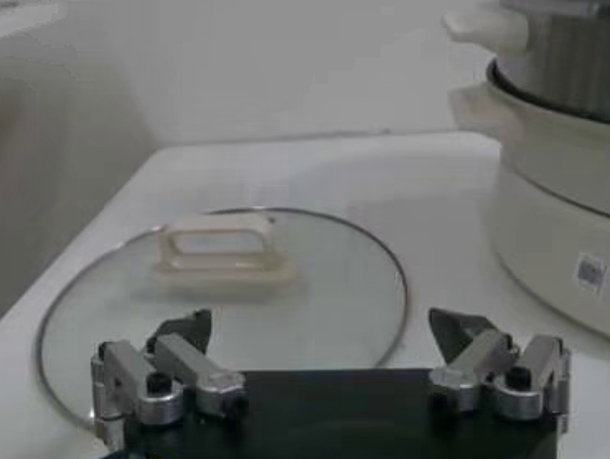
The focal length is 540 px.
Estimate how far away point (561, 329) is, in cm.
36.6
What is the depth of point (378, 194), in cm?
57.8
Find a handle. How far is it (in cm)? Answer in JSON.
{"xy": [492, 27], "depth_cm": 34.4}
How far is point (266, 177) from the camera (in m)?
0.647
